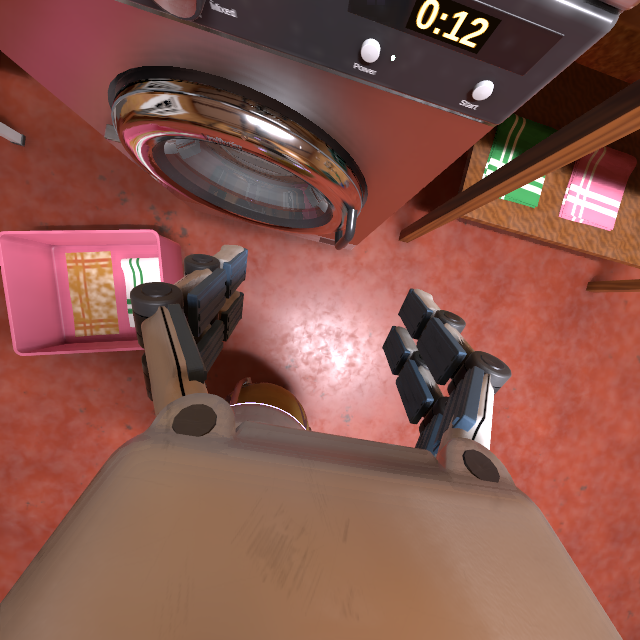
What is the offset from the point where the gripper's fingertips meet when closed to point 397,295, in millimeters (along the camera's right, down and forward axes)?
(315, -95, 863)

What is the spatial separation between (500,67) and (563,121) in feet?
2.706

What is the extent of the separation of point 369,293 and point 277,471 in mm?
989

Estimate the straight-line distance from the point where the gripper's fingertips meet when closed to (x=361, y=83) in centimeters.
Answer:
25.3

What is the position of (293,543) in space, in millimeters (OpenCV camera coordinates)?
(-4, 32, 35)

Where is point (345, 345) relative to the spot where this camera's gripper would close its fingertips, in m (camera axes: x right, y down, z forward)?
(0.103, 0.109, 0.862)

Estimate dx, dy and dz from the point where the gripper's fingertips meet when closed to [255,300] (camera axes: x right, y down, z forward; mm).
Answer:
(-251, -70, 812)

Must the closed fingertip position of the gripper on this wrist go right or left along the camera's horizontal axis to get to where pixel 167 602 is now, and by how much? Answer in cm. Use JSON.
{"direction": "left", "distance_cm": 1.9}

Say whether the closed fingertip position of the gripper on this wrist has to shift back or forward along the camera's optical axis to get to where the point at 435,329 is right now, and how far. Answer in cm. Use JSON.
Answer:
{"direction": "back", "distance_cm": 3.2}

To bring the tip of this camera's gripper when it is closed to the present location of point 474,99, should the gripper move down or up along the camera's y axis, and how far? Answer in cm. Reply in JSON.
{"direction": "up", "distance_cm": 20.1}

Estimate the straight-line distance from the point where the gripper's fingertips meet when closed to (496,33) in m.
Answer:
0.238

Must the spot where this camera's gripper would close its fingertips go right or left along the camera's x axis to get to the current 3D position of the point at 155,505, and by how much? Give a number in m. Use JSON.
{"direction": "left", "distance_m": 0.025}

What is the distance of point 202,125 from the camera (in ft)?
0.987

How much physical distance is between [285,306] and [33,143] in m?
1.012

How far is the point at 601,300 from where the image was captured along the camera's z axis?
110.1 cm

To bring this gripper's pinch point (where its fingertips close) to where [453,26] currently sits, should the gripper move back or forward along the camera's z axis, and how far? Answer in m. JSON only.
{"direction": "forward", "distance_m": 0.031}

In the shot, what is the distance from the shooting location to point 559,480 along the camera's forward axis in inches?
45.95

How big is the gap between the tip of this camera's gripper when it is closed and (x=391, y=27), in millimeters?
228

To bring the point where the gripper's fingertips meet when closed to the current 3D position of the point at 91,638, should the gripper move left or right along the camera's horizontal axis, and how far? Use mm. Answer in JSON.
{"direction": "left", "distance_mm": 24}

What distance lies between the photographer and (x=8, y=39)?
0.963 feet
